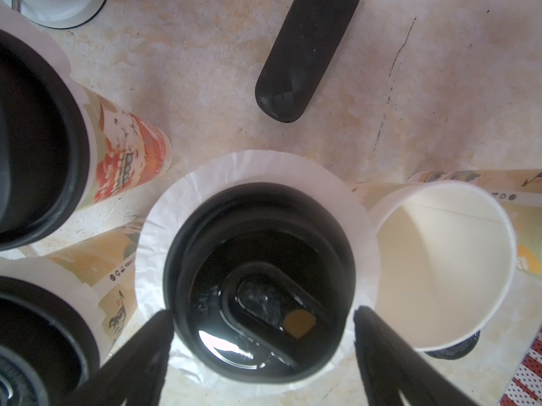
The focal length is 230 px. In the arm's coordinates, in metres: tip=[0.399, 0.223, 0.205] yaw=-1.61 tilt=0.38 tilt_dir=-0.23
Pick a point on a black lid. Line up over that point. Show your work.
Black lid: at (258, 277)
Spot straight below the gripper: (262, 329)
Error right in the picture ≈ -0.002 m
Error up in the picture ≈ 0.022 m
Picture right, in the arm's axes = (cos(yaw), sin(yaw)) = (cos(-1.61), sin(-1.61)) = (-0.039, -0.999)
Picture up, in the arm's axes = (-sin(yaw), cos(yaw)) = (0.999, -0.039)
Move = error right × picture right + error up × picture up = -0.002 × (-0.039, -0.999) + 0.022 × (0.999, -0.039) = (0.022, 0.001) m
New position = tip + move = (0.399, 0.223) + (0.022, 0.001) = (0.421, 0.224) m
Distance to move = √(0.022² + 0.001²) = 0.022 m
Lined up already (within 0.02 m)? 0.022 ≥ 0.02, so no
